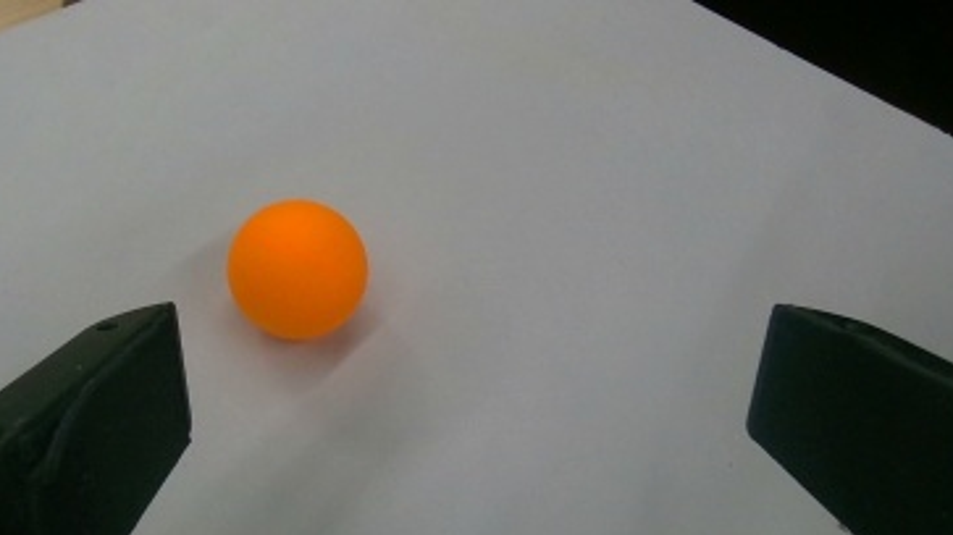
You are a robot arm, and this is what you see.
the orange ball width estimate	1.5 inches.
depth to the orange ball	6.1 inches.
